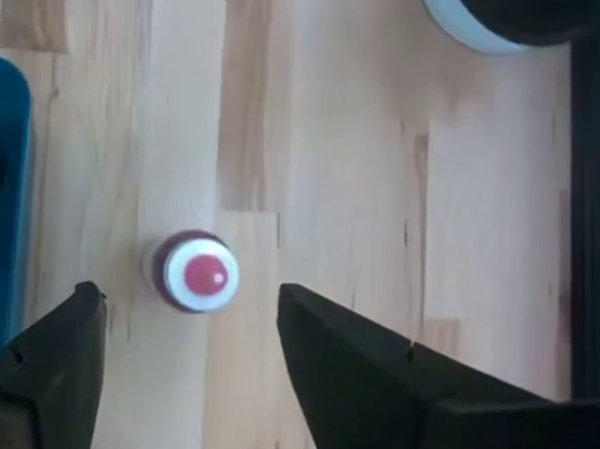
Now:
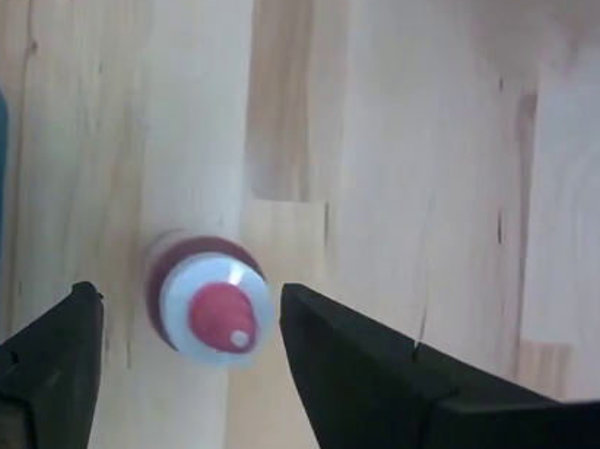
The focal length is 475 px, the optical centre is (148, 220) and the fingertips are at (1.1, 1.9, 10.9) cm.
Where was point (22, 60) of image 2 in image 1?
[47, 102]
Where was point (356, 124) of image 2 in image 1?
[299, 153]
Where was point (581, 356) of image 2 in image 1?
[468, 329]
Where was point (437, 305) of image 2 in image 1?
[362, 290]
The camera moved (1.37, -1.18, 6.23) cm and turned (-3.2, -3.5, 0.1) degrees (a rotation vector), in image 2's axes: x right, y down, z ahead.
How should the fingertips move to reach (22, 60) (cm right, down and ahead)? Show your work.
In image 1: (47, 102)
Lens distortion: small
Corrected for the turn = (47, 102) rotated by (3.2, 3.5, -0.1) degrees = (75, 75)
Shift in x = 75 − 22 = 53 px
Pixels from centre = 75 − 148 = -73 px
Depth = (focal length × move right − pixels from centre × move ahead) / shift = (475 × 1.37 − (-73) × 6.23) / 53 = (650.75 − (-454.79)) / 53 = 1105.54 / 53 = 20.9 cm
Right of the camera = (x − centre x) × depth / focal length = (22 − 148) × 20.9 / 475 = -5.5 cm
Down from the camera = (y − centre y) × depth / focal length = (60 − 220) × 20.9 / 475 = -7.0 cm
From the fingertips = (right, down, depth) − fingertips = (-5.5, -7.0, 20.9) − (1.1, 1.9, 10.9) = (-6.6, -8.9, 10.0) cm
Is that point where the fingertips would close? no
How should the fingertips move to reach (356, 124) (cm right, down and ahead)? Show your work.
In image 1: (299, 153)
Lens distortion: small
Corrected for the turn = (299, 153) rotated by (3.2, 3.5, -0.1) degrees = (333, 124)
Shift in x = 333 − 356 = -23 px
Pixels from centre = 333 − 148 = 185 px
Depth = (focal length × move right − pixels from centre × move ahead) / shift = (475 × 1.37 − 185 × 6.23) / (-23) = (650.75 − 1152.55) / (-23) = -501.8 / (-23) = 21.8 cm
Right of the camera = (x − centre x) × depth / focal length = (356 − 148) × 21.8 / 475 = 9.5 cm
Down from the camera = (y − centre y) × depth / focal length = (124 − 220) × 21.8 / 475 = -4.4 cm
From the fingertips = (right, down, depth) − fingertips = (9.5, -4.4, 21.8) − (1.1, 1.9, 10.9) = (8.4, -6.3, 10.9) cm
Is that point where the fingertips would close? no
